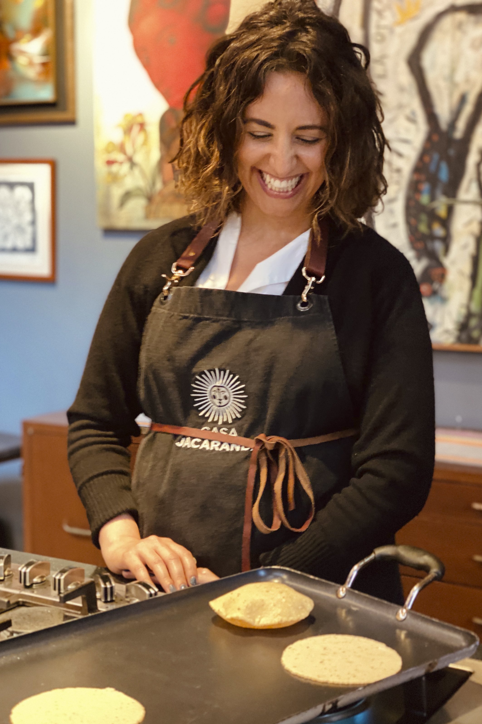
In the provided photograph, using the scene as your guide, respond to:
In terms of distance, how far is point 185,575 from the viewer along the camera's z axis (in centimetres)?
117

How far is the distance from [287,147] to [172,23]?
193 cm

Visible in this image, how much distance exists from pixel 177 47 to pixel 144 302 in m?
1.87

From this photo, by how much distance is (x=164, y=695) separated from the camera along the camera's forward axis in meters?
0.85

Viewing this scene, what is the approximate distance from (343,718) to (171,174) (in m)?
2.46

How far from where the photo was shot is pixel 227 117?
1.32 meters

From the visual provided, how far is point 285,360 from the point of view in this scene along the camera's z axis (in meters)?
1.28

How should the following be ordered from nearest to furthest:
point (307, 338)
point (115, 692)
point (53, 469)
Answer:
point (115, 692) < point (307, 338) < point (53, 469)

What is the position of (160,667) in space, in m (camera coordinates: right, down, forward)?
(-0.09, 0.34, 0.91)

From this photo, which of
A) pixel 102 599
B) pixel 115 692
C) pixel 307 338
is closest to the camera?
pixel 115 692

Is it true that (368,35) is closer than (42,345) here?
Yes

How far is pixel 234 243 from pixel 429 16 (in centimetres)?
159

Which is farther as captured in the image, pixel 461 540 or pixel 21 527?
pixel 21 527

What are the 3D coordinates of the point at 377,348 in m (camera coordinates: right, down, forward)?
(0.21, -0.02, 1.27)

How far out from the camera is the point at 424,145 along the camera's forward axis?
2668 mm

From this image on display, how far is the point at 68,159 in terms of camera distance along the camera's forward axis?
10.6 ft

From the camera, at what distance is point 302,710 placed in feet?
2.49

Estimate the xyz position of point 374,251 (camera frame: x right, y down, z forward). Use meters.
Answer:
(0.22, -0.18, 1.32)

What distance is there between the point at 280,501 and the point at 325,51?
0.70 m

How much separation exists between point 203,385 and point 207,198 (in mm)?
342

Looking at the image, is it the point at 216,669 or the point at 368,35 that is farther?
the point at 368,35

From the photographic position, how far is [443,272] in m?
2.70

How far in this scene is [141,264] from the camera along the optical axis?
143 centimetres
